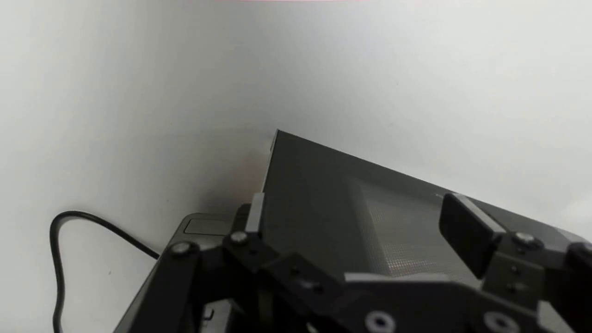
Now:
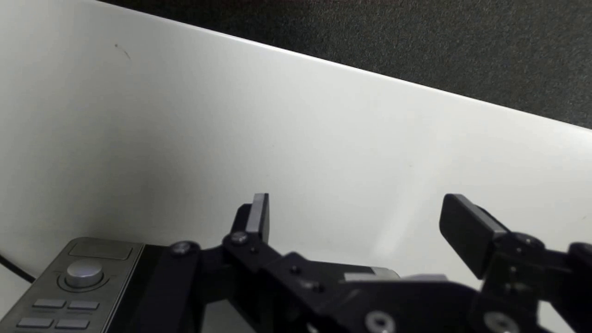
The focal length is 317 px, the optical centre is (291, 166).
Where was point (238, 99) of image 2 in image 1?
[345, 26]
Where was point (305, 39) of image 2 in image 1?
out of view
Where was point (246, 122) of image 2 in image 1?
[359, 57]
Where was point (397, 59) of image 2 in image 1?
out of view
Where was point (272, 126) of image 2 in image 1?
[393, 56]
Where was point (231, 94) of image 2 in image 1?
[336, 21]
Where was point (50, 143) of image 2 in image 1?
[149, 116]
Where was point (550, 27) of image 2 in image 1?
out of view
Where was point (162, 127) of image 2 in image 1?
[258, 80]
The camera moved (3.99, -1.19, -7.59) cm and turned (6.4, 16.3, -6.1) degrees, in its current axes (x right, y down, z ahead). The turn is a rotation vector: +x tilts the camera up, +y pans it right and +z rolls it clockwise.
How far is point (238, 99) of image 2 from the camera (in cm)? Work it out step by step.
Match in image 1: (345, 26)
Lens distortion: small
Corrected for the turn = (345, 26) rotated by (-6.4, -16.3, 6.1) degrees = (266, 70)
Disparity in y = 70 - 99 = -29 px
Pixels from centre = 70 - 166 = -96 px
Depth = (focal length · move down - pixels from centre · move ahead) / disparity = (317 · (-1.19) - (-96) · (-7.59)) / (-29) = (-377.23 - 728.64) / (-29) = -1105.87 / (-29) = 38.1 cm
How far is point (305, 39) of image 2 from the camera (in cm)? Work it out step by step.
Match in image 1: out of view, so can't triangulate
Depth ≈ 123.7 cm
